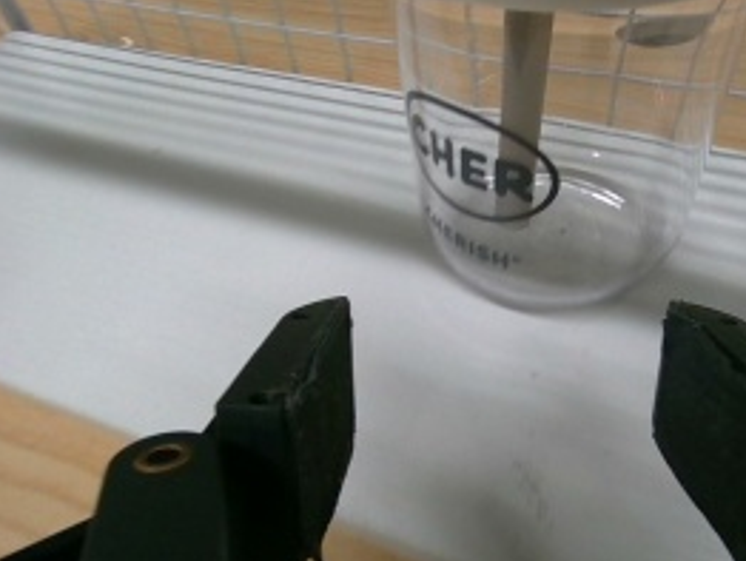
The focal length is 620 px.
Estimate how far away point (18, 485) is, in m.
0.163
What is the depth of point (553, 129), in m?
0.119
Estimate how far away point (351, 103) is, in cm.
23.3
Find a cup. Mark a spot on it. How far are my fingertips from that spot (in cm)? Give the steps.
Where the fingertips would meet: at (503, 363), depth ≈ 11.2 cm
Cup: at (568, 78), depth ≈ 11.1 cm
Forward = object depth − fingertip depth = 11.1 − 11.2 = -0.1 cm
Right of the fingertips ≈ 1.2 cm
Down from the fingertips ≈ -5.1 cm
Total distance = √(forward² + right² + down²) = √((-0.1)² + 1.2² + (-5.1)²) = 5.2 cm
